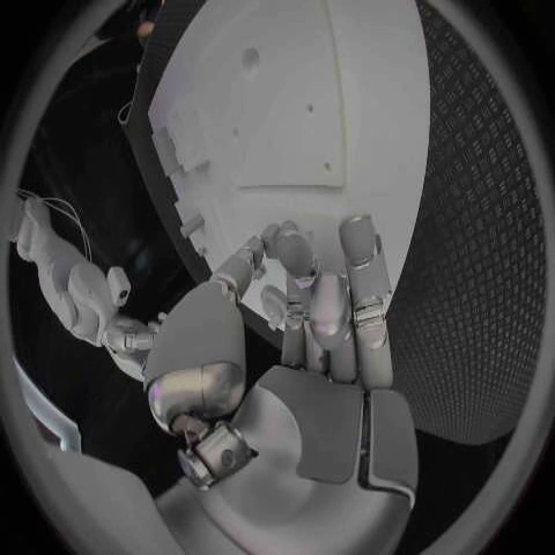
Input: Work out how far pixel [407, 184] is from the camera's viewpoint. Give it in centimetres.
Output: around 7.2 cm
Input: Pixel [342, 191] is how far from the camera? Give it in centimetres.
Output: around 10.1 cm
Input: What's the camera depth reading for pixel [253, 220]? Give it in centimetres.
Output: around 16.6 cm
Input: Which one is closer up, pixel [198, 168] or pixel [208, 126]?
Output: pixel [208, 126]
Input: Which is closer to where the photo was taken from, pixel [337, 124] or pixel [259, 177]?
Output: pixel [337, 124]
Input: What distance is there between pixel [253, 220] and pixel [259, 177]? Give it in centimetres.
Output: around 4.8 cm
Input: If you stretched a string from pixel [342, 191] straight to pixel [337, 124], how long would it be? Give it in centimetres.
Output: around 4.0 cm
